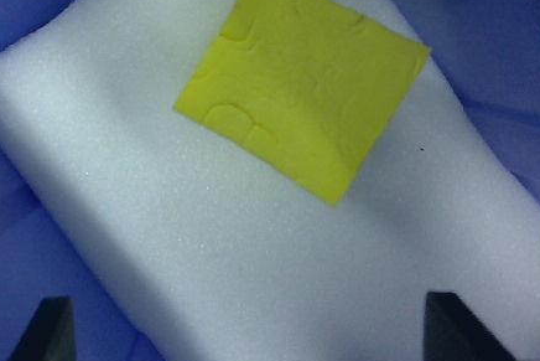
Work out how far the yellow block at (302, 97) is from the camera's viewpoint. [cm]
Depth: 18.3 centimeters.
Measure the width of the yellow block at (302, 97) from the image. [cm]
Approximately 6.1 centimeters.
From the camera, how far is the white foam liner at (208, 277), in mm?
Estimated at 250 millimeters.
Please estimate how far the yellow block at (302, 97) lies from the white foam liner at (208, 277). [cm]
Around 10.7 centimeters.
